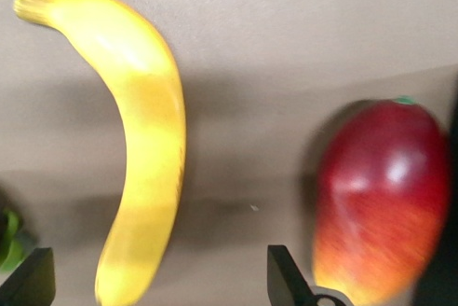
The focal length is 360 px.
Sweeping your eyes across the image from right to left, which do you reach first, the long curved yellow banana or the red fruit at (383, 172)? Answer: The red fruit
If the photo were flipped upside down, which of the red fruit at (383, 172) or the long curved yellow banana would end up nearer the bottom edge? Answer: The long curved yellow banana
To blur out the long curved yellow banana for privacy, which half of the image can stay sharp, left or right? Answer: Right
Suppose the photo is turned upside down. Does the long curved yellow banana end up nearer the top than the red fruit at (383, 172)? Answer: No
